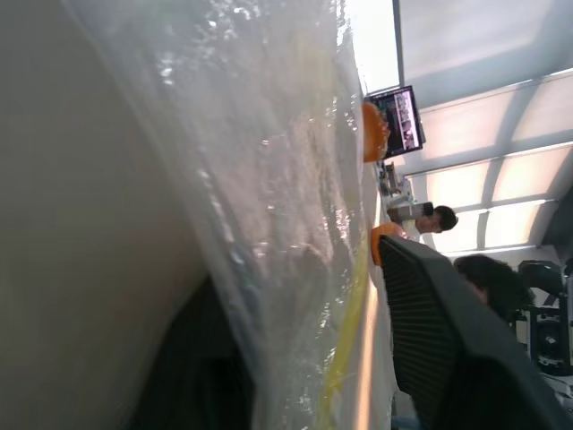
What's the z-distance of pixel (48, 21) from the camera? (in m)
Along the camera's viewing axis, pixel (48, 21) is 0.062 meters out.
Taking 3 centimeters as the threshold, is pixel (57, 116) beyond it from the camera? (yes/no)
yes
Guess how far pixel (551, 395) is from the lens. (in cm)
Pixel (551, 395) lies at roughly 6.7 centimeters from the camera.
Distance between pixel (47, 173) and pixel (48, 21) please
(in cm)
The distance from pixel (47, 173) to pixel (48, 21) is 2.8 centimeters.
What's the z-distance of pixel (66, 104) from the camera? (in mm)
Pixel (66, 104) has a depth from the camera of 63 millimeters.
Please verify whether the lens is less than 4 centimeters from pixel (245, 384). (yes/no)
no
